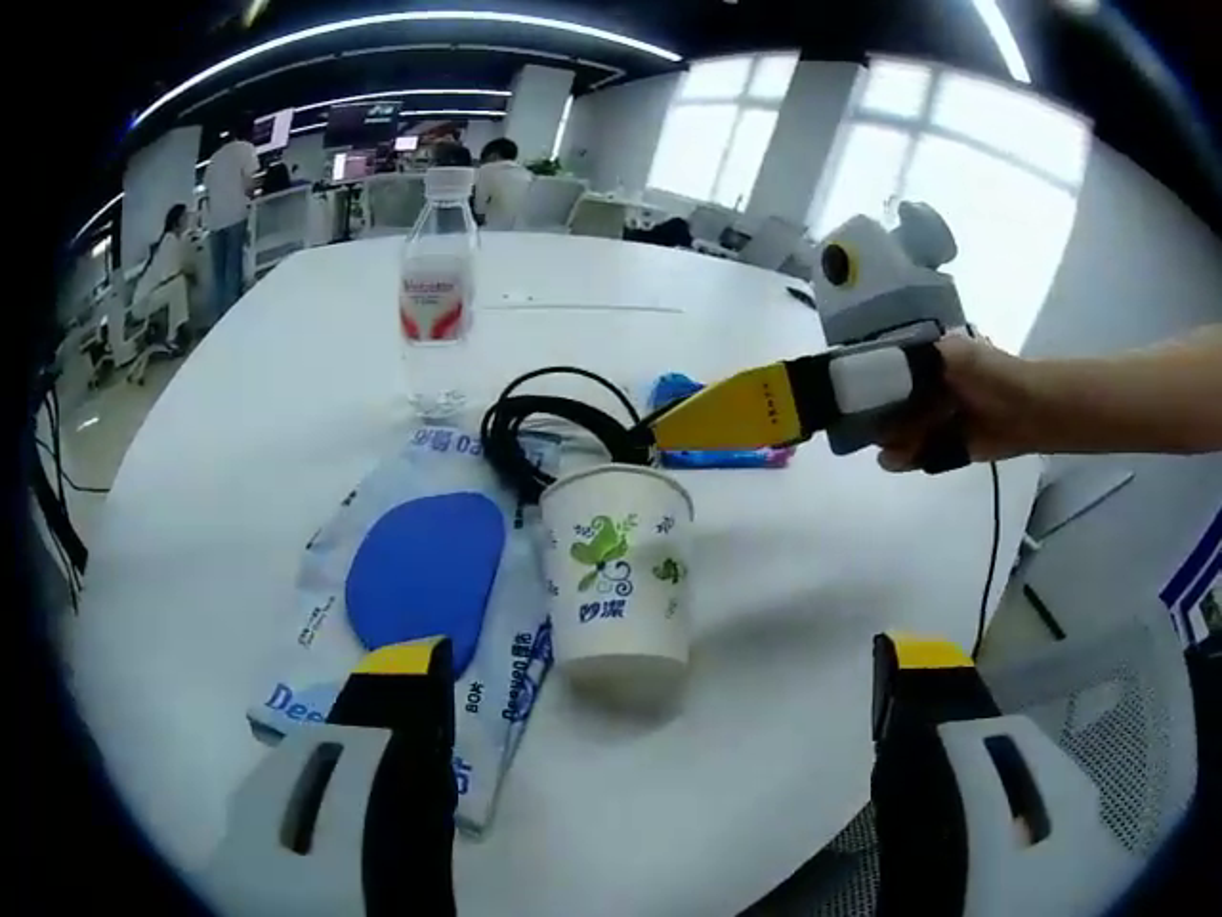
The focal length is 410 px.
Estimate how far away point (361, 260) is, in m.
0.535
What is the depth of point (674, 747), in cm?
14.6
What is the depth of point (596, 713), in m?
0.151
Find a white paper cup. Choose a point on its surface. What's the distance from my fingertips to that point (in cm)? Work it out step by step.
Where the fingertips would meet: at (643, 628), depth ≈ 12.4 cm
White paper cup: at (617, 520), depth ≈ 15.9 cm
Ahead = object depth - fingertip depth = 15.9 - 12.4 = 3.5 cm
Right of the fingertips ≈ -1.1 cm
Down from the fingertips ≈ -3.1 cm
Total distance = √(ahead² + right² + down²) = √(3.5² + (-1.1)² + (-3.1)²) = 4.8 cm
